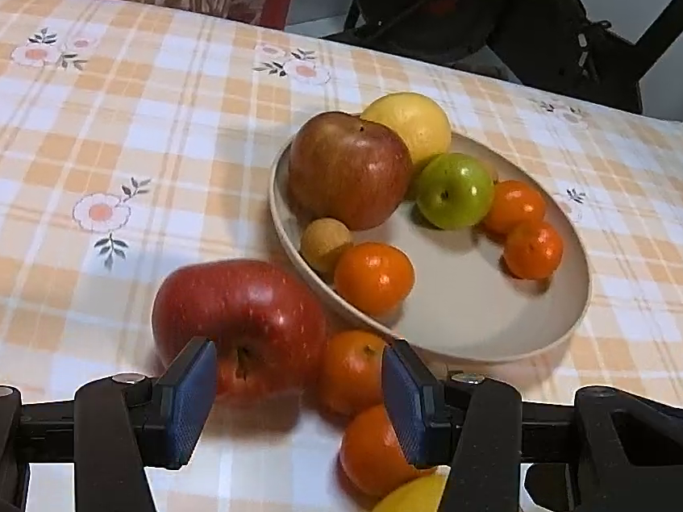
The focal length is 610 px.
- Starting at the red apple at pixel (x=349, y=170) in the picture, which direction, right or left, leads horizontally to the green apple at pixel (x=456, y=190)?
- Right.
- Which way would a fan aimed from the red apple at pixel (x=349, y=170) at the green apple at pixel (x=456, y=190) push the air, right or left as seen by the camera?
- Right.
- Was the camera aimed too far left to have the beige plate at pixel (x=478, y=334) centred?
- Yes.
